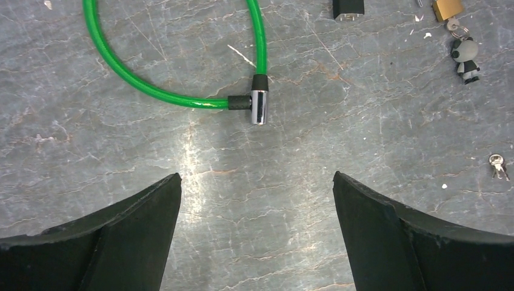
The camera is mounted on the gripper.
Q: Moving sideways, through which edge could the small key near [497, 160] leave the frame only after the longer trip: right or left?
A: Left
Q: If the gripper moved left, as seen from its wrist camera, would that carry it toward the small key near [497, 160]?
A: No
